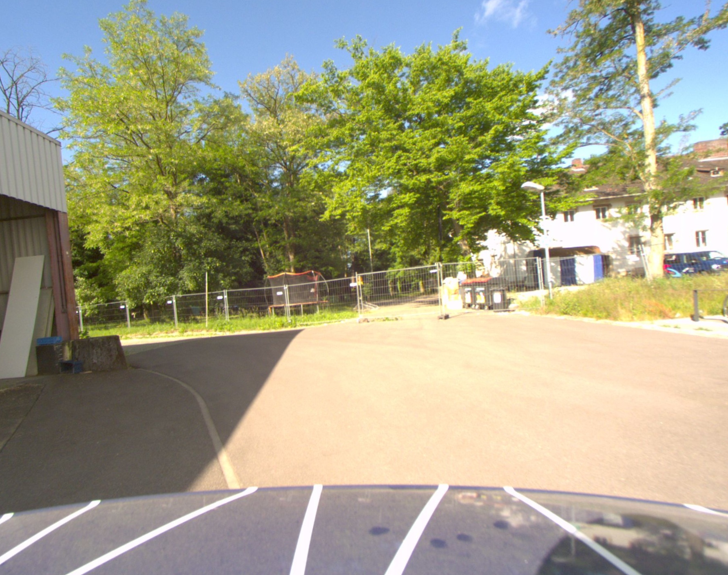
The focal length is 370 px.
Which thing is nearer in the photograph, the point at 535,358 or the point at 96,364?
the point at 535,358

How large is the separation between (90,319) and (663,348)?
51.4 metres

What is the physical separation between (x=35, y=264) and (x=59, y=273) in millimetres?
727

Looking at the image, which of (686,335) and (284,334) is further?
(284,334)

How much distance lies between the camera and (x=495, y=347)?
8080 mm

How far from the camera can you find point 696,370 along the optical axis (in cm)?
564

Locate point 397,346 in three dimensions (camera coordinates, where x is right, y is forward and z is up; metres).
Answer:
(0.72, 8.91, -1.40)

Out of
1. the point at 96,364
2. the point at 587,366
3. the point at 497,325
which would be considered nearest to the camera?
the point at 587,366

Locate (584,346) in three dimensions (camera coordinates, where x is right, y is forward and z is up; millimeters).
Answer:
(4216, 7836, -1158)

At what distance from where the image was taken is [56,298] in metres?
8.18

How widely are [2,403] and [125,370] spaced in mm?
3232

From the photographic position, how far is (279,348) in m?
10.7

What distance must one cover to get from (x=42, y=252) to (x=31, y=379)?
3119 millimetres

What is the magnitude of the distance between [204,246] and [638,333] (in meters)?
18.2

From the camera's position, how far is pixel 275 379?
713 cm

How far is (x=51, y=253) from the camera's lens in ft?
26.9

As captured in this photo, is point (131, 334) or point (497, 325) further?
point (131, 334)

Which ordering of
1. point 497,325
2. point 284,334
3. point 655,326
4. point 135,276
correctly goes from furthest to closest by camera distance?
point 135,276 → point 284,334 → point 497,325 → point 655,326

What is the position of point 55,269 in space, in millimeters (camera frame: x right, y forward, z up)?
(-7514, 8162, 439)

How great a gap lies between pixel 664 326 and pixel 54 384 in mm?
13634

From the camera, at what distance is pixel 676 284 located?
12124 mm

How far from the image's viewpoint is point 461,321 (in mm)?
13023

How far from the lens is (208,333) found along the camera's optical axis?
17.3 meters
